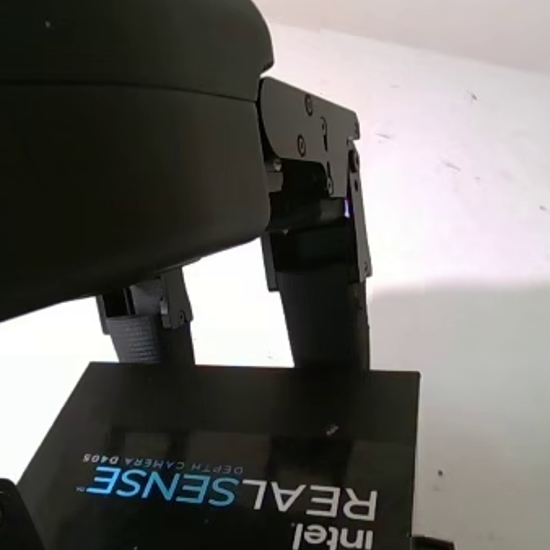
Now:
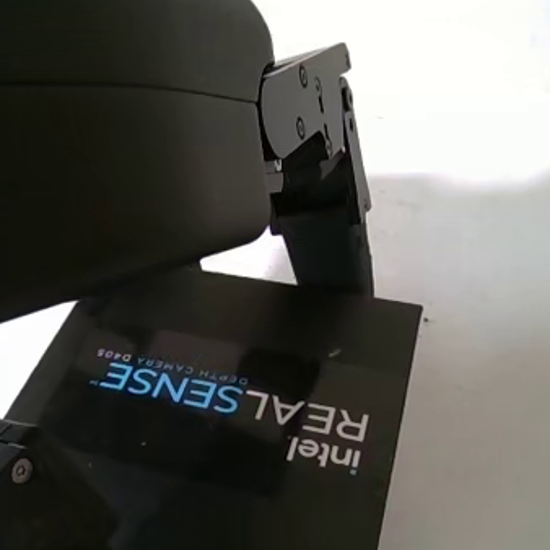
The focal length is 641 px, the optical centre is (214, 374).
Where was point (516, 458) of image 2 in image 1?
out of view
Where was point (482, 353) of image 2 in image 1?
[502, 499]
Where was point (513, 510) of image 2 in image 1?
out of view
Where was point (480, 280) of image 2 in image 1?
[479, 431]
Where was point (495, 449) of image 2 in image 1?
out of view
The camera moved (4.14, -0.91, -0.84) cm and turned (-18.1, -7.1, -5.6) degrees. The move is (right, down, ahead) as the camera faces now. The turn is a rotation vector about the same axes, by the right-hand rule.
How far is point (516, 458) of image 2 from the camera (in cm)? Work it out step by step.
In image 1: out of view, so can't triangulate
Depth by eye ≈ 25.5 cm
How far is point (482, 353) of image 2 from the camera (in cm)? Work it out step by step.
In image 1: (502, 499)
Lens distortion: small
With the camera's turn undone = (502, 499) rotated by (18.1, 7.1, 5.6) degrees = (593, 329)
Parallax in x = 593 − 482 = 111 px
Pixels from centre = 593 − 214 = 379 px
Depth = (focal length × move right − pixels from centre × move ahead) / parallax = (641 × 4.14 − 379 × (-0.84)) / 111 = (2653.74 − (-318.36)) / 111 = 2972.1 / 111 = 26.8 cm
